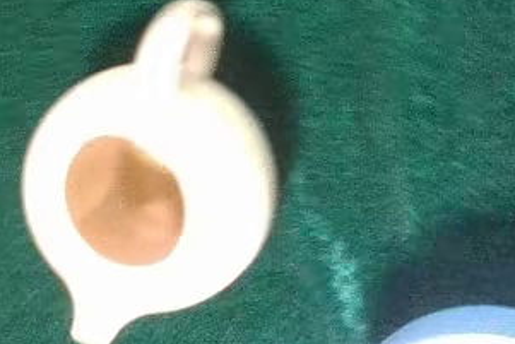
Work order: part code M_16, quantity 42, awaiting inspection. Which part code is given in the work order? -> M_16
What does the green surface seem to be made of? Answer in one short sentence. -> It seems to be made of soft, fuzzy fabric.
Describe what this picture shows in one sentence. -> A white teapot without a lid sits on a green fuzzy cloth, with part of a pale blue object at the bottom right corner.
Can you tell whether the teapot at (147,197) is broader than 60 mm? (yes/no) -> Yes.
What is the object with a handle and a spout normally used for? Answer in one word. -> Pouring
